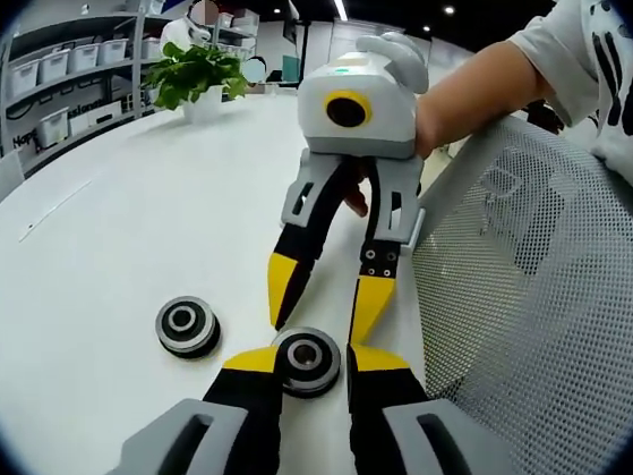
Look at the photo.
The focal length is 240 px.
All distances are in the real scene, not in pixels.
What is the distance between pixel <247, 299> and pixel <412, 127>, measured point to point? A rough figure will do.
about 0.17 metres
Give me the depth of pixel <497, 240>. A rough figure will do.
about 0.17 metres
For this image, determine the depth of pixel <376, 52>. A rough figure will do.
about 0.11 metres
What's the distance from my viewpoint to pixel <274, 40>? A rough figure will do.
about 3.78 metres
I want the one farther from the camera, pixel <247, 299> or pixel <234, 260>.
pixel <234, 260>
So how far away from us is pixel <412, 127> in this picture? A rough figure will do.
about 0.13 metres
